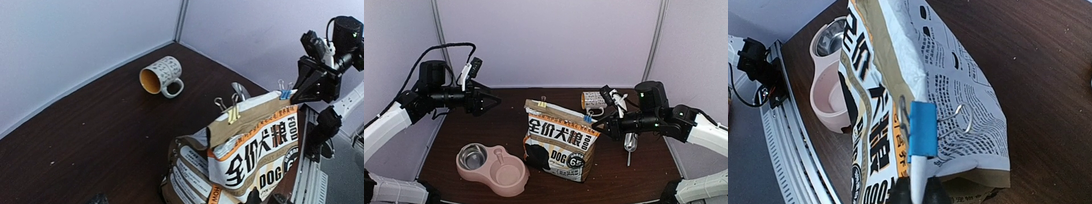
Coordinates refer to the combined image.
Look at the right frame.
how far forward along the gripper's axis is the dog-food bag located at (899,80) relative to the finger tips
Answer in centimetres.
approximately 3.6 centimetres
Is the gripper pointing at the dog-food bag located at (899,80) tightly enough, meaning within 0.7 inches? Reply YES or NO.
NO
